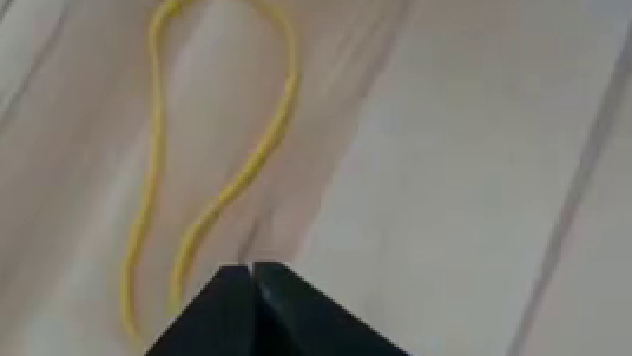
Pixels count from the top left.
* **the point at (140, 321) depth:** 6 inches
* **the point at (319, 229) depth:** 6 inches
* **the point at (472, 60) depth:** 7 inches
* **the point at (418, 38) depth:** 7 inches
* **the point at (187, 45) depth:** 7 inches
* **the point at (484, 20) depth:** 7 inches
